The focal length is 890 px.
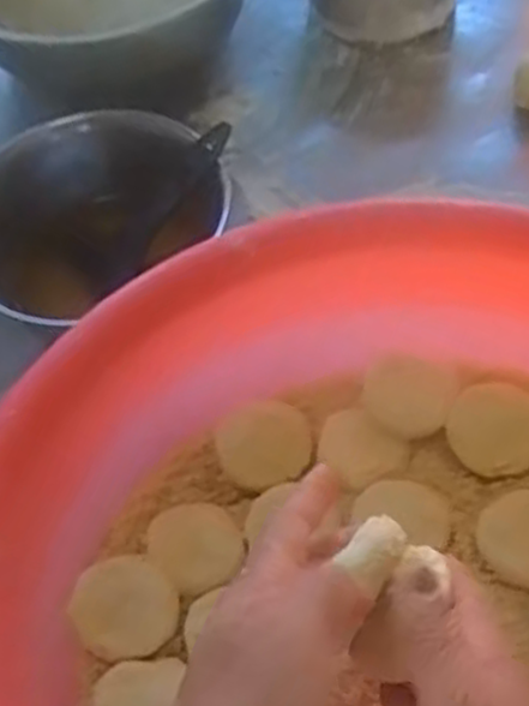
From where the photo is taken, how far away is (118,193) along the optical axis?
2.077 feet

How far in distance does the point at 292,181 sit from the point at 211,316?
0.239 metres

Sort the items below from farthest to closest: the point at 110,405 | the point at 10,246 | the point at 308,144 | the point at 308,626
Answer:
the point at 308,144 > the point at 10,246 > the point at 110,405 > the point at 308,626

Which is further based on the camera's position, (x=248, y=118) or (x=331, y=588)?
(x=248, y=118)

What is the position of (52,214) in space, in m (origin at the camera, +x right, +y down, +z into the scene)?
(-0.139, -0.089, 0.628)

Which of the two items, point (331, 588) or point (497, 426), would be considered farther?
point (497, 426)

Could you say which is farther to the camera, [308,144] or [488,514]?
[308,144]

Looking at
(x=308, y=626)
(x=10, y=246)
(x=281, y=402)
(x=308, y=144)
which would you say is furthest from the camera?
(x=308, y=144)

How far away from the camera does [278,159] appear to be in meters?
0.746

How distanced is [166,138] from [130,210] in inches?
2.09

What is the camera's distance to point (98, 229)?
0.631 m

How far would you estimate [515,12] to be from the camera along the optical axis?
0.814 meters

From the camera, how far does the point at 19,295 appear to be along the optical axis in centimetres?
62.6

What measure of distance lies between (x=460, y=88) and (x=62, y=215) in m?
0.356

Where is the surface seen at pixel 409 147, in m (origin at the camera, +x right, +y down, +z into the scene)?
(0.119, -0.165, 0.747)

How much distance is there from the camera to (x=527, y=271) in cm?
50.3

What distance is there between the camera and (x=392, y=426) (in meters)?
0.555

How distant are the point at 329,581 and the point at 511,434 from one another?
22.7 cm

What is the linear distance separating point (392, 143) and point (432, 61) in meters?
0.096

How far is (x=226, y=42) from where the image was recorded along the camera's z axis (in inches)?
31.26

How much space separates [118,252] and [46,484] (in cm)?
22.0

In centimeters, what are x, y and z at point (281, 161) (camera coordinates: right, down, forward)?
(1.5, -15.1, 74.4)

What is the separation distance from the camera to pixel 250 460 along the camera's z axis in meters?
0.539
